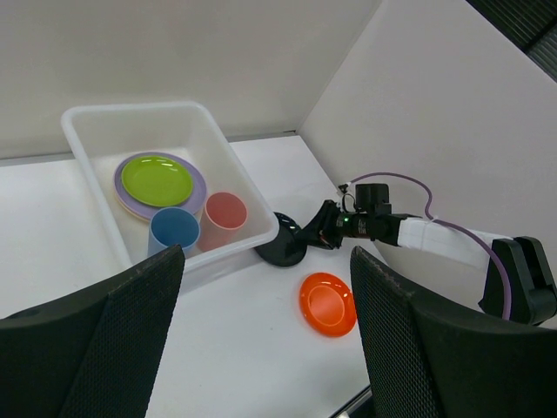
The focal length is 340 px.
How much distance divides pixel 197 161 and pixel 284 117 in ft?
1.11

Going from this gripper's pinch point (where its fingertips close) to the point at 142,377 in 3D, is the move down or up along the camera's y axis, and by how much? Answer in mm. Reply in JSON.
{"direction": "down", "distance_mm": 35}

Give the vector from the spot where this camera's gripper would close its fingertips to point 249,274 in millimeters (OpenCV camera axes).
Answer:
(-58, 121, 605)

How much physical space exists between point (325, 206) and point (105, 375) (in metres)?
0.73

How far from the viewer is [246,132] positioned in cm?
102.6

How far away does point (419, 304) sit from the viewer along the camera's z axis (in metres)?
0.08

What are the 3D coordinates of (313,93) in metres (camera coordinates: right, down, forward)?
(0.106, -0.356, 1.026)

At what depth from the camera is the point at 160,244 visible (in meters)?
0.57

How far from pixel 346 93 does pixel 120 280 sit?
3.226 ft

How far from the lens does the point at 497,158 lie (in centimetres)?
71.6

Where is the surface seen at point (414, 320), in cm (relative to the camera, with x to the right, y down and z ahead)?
(3.1, 2.5, 7.7)

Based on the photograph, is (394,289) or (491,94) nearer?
(394,289)

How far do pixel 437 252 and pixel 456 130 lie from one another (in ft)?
1.13

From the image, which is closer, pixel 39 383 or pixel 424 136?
pixel 39 383

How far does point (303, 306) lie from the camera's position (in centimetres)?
75.8

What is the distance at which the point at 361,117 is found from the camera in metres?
0.96

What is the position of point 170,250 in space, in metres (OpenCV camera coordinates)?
(-0.043, 0.015, 0.134)

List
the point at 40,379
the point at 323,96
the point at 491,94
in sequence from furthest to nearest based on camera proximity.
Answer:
the point at 323,96 > the point at 491,94 > the point at 40,379

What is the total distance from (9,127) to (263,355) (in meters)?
0.64

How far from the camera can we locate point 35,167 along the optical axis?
2.241ft

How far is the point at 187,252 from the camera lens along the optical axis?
1.950 feet

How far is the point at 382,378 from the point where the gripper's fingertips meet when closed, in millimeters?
69

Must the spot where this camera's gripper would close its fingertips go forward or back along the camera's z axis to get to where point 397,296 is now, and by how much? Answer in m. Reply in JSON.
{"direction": "back", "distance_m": 0.059}

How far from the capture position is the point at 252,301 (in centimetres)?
72.2

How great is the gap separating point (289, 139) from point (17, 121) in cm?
70.2

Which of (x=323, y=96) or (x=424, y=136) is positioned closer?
(x=424, y=136)

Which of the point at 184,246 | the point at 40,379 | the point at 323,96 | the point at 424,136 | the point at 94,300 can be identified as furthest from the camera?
the point at 323,96
